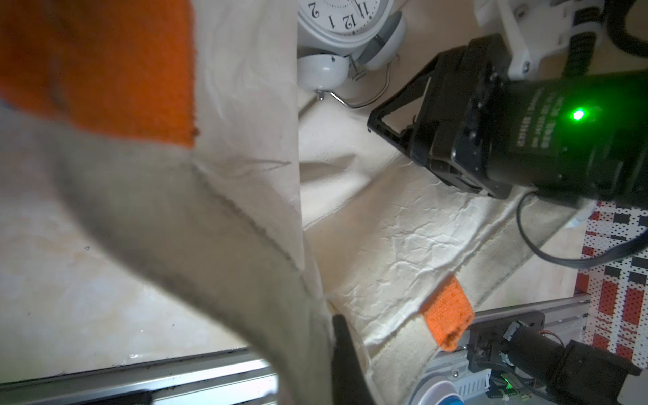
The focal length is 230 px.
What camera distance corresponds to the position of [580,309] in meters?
0.518

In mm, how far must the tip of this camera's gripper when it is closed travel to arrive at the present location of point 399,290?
114

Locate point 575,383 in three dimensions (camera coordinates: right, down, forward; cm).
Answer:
(31.2, 21.6, 28.5)

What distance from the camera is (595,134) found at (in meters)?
0.098

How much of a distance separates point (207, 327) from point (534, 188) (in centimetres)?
26.5

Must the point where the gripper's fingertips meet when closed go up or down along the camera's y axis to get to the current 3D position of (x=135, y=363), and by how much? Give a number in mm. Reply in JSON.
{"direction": "down", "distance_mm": 78}

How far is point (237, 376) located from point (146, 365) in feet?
0.257

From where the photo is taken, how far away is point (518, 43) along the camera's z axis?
129 mm

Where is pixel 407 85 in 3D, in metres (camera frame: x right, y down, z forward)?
(0.055, -0.074, 0.157)

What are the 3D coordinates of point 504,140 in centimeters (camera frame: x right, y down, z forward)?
(9.6, -3.0, 12.4)

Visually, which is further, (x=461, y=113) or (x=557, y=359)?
(x=557, y=359)

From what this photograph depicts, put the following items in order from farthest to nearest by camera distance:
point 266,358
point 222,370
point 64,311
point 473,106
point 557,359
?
1. point 557,359
2. point 222,370
3. point 64,311
4. point 473,106
5. point 266,358

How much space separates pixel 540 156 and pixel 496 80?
0.046 m

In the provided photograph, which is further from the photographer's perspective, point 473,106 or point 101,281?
point 101,281

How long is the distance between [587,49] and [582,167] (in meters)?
0.065

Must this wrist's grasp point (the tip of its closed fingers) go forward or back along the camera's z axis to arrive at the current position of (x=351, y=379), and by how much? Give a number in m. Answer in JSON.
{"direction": "back", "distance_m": 0.033}

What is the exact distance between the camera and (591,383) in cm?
27.7

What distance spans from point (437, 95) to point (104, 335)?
293 millimetres

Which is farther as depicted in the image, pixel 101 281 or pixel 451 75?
pixel 101 281

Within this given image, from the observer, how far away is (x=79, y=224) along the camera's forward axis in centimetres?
16.5

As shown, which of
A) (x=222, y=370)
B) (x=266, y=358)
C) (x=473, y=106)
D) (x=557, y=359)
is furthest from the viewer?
(x=557, y=359)

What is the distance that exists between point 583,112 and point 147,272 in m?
0.274

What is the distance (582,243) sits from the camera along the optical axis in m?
0.502

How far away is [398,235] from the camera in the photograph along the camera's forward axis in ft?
0.676

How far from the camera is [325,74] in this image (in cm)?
17.3

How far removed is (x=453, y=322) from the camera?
0.198 meters

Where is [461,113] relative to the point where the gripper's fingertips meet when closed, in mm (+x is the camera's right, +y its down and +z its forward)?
(73, -94, 28)
